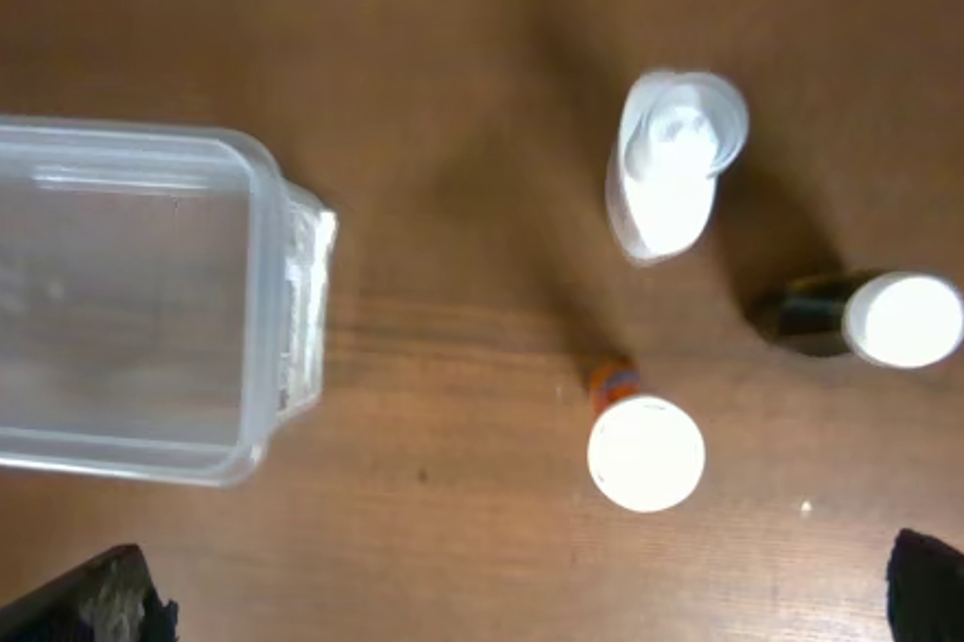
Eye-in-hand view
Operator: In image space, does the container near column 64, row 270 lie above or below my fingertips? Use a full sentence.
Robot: The container near column 64, row 270 appears above the fingertips in the frame.
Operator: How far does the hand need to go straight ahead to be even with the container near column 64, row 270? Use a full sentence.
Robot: Depth-wise, along the approach, the container near column 64, row 270 lies in front of the fingers by 280 mm.
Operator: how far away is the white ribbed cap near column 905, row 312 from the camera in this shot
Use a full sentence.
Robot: The white ribbed cap near column 905, row 312 sits 225 mm from the camera.
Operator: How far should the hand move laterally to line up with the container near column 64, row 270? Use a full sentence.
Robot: The left/right gap between the gripper fingers and the container near column 64, row 270 measures 230 mm left.
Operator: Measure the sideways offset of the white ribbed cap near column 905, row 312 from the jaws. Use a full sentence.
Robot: In the left-right direction, the white ribbed cap near column 905, row 312 is displaced from the claw by 131 mm right.
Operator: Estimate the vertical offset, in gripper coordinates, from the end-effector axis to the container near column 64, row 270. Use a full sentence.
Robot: For the arm to point straight at the container near column 64, row 270, its up/down shift in the gripper's own frame is 59 mm down.
